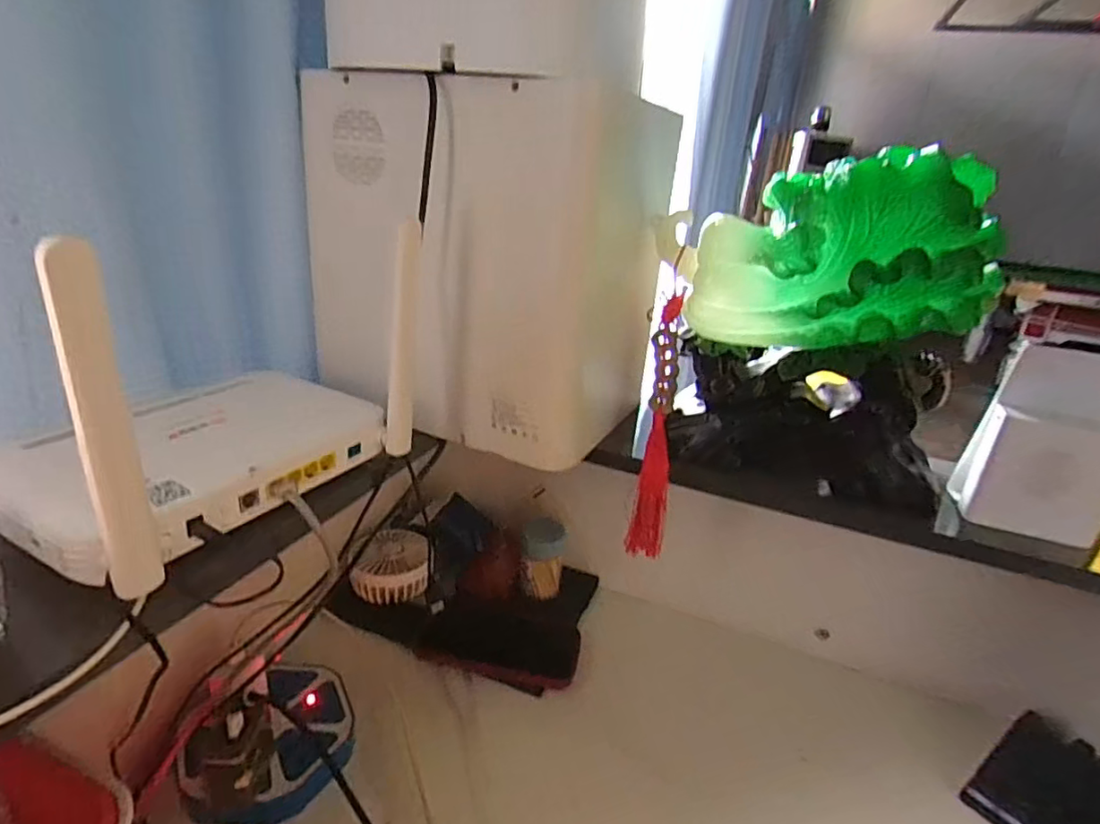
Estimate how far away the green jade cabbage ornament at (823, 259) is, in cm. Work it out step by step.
Opposite edges: (694, 265), (1001, 233)
Actual size: about 22.9 cm
Size in pixels = sqrt((1001 - 694)^2 + (265 - 233)^2) = 309 px
Focal length: about 600 px
Distance from the camera = focal length * actual size / size in pixels = 600 * 22.9 / 309 = 44.5 cm
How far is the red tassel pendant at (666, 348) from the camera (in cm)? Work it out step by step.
Opposite edges: (684, 246), (642, 556)
Actual size: about 26.8 cm
Size in pixels = sqrt((684 - 642)^2 + (556 - 246)^2) = 313 px
Distance from the camera = focal length * actual size / size in pixels = 600 * 26.8 / 313 = 51.4 cm
